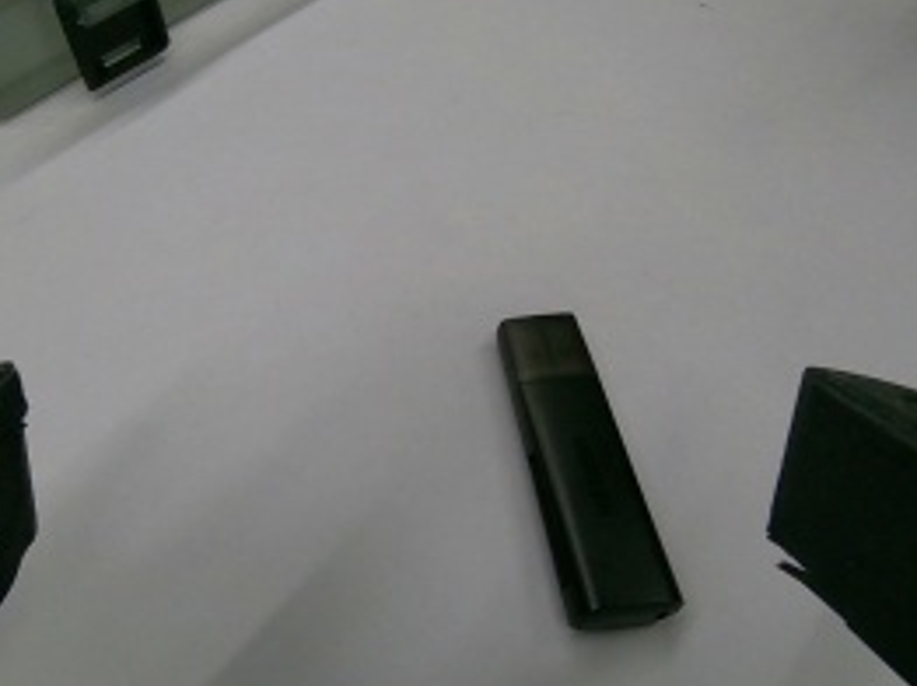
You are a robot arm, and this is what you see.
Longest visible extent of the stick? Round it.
around 0.06 meters

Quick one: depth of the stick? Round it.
That's 0.13 meters.

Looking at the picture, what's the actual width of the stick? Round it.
Probably around 0.02 meters.

